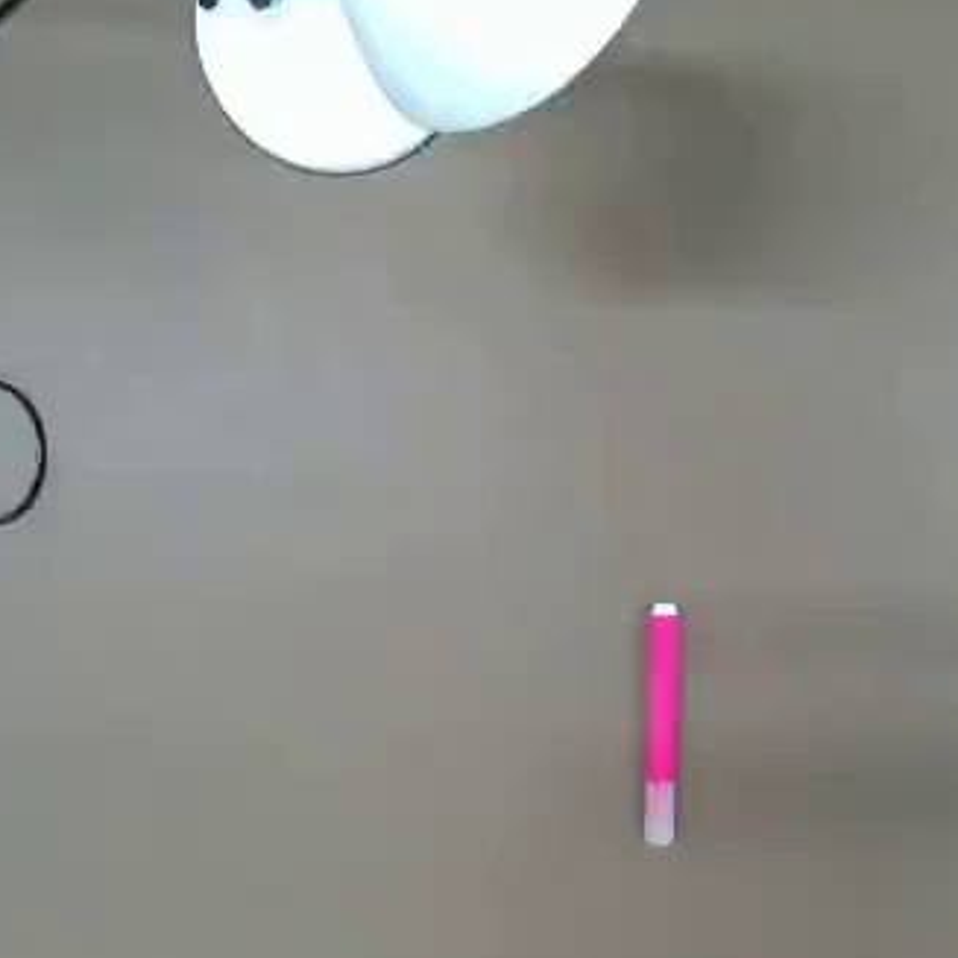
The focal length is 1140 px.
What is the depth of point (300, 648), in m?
0.617
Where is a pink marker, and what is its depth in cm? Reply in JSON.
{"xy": [663, 722], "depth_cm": 61.8}
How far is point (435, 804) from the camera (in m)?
0.628
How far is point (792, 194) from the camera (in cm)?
59.3
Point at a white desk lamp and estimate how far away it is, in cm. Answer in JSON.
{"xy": [414, 45], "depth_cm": 32.6}
